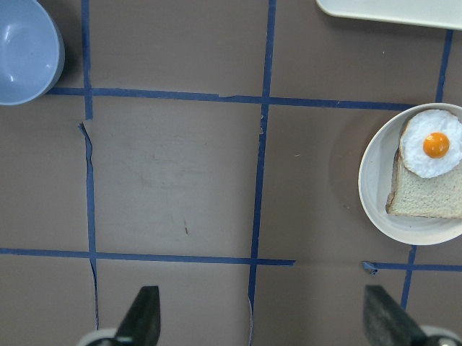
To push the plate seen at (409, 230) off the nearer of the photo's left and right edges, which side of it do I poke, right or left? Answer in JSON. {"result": "left"}
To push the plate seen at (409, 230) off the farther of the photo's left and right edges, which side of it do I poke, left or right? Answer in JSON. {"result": "right"}
